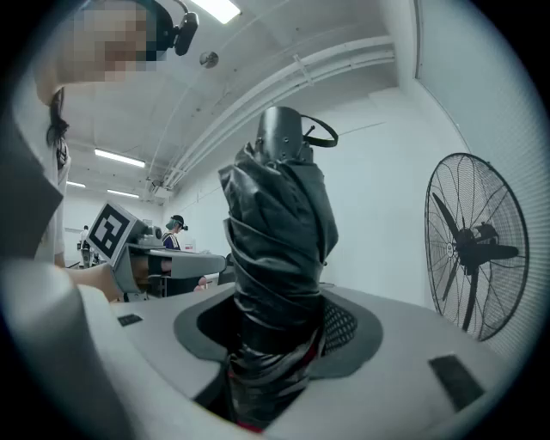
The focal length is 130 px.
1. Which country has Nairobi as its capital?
Kenya
2. Which is farther away in this picture, the spot at pixel (218,161) or the spot at pixel (170,206)?
spot at pixel (170,206)
3. Going by depth from the camera, is the spot at pixel (210,160) the nearer one relative to the spot at pixel (215,301)? Yes or no?
no
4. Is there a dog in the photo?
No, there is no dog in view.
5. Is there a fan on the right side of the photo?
Yes, a black one.
6. distance from camera to the spot at pixel (192,229)? Answer in m. No need to be exact.
2.5
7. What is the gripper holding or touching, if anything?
It seems to be holding a folded dark umbrella.
